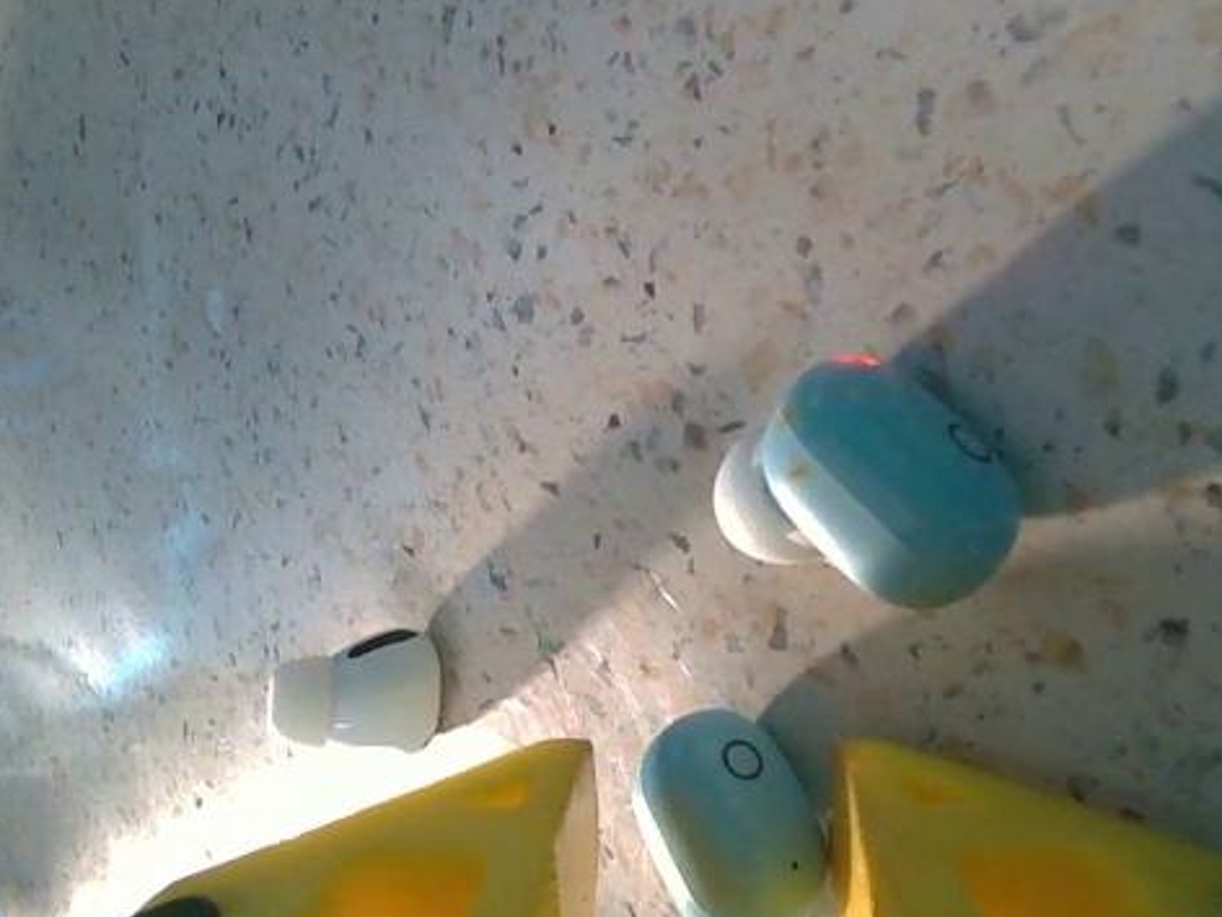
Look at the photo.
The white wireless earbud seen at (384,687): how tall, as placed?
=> ~0.020 m.
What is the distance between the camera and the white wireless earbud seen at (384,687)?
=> ~0.132 m.
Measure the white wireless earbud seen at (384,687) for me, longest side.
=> ~0.021 m.
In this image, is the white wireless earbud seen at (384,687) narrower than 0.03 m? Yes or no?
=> Yes.
